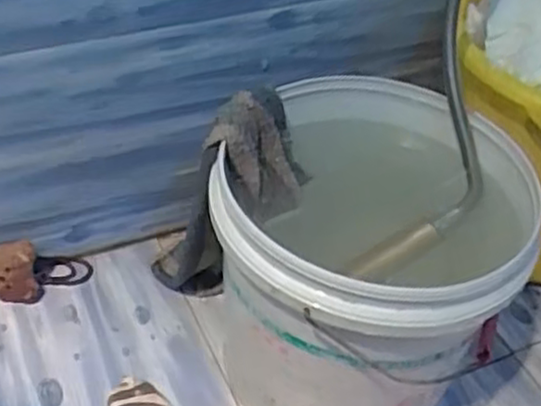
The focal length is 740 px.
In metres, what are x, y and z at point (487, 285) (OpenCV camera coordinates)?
(0.156, 0.060, 0.536)

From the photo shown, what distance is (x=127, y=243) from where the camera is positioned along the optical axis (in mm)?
867

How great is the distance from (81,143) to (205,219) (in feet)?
0.530

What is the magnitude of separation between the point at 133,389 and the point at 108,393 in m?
0.025

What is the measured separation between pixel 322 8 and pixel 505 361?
0.423m

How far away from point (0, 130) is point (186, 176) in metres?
0.214

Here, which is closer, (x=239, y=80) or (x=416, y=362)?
(x=416, y=362)

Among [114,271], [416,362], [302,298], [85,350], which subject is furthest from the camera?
[114,271]

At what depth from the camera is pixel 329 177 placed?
2.197 feet

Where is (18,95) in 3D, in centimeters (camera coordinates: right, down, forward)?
(-23.6, -10.1, 69.0)

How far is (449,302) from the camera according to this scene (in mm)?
529

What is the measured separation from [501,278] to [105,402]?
402 millimetres

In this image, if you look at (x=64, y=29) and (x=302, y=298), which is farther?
(x=64, y=29)

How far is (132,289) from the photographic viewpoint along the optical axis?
82.2 cm

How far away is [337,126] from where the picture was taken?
0.731 metres

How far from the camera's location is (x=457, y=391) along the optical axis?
30.22 inches

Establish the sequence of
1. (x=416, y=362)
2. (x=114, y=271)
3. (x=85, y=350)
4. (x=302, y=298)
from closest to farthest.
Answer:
(x=302, y=298) < (x=416, y=362) < (x=85, y=350) < (x=114, y=271)

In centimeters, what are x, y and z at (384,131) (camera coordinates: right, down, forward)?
(11.4, -7.2, 74.8)

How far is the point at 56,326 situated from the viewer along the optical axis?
77.9 cm

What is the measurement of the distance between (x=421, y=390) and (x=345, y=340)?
13.1cm

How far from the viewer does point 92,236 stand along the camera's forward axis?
84.1cm

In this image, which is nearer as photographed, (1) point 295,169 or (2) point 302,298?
(2) point 302,298

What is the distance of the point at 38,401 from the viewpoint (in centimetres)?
71.7
